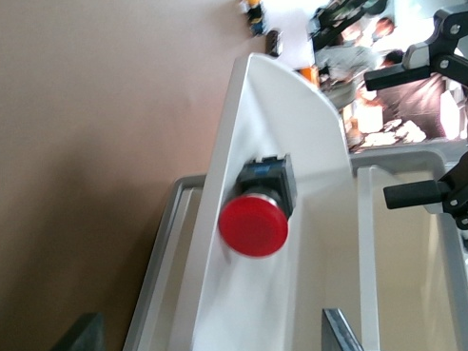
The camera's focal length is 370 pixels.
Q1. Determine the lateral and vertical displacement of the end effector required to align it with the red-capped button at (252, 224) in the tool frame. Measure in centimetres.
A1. Right 1.8 cm; up 3.5 cm.

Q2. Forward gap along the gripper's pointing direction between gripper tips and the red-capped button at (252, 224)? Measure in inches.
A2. 1.4 in.

